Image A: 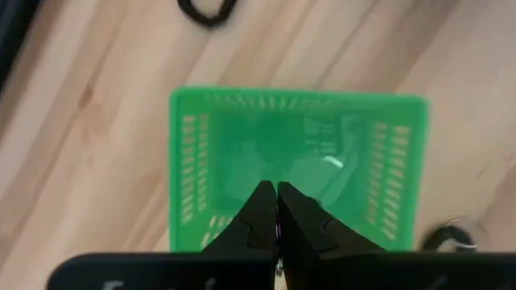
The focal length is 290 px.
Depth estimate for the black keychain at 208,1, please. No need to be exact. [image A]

8 inches

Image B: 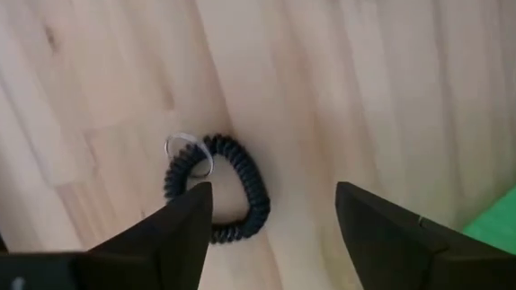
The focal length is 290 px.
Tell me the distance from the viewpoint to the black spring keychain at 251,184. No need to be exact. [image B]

5 inches

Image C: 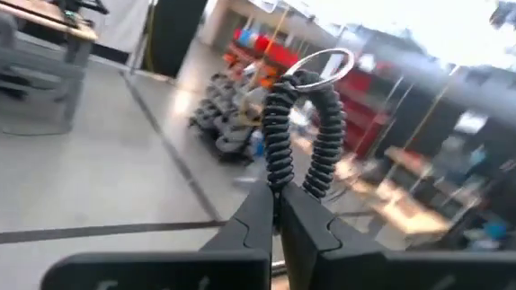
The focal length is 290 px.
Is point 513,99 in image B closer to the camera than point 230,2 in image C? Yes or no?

yes

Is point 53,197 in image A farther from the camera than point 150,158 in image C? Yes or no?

no

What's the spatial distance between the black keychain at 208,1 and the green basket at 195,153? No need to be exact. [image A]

4 inches

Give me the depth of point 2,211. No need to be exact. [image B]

5 inches

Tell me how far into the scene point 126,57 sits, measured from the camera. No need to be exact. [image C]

181 inches

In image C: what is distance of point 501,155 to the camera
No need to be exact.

157 inches

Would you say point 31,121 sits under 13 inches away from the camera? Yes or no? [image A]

yes

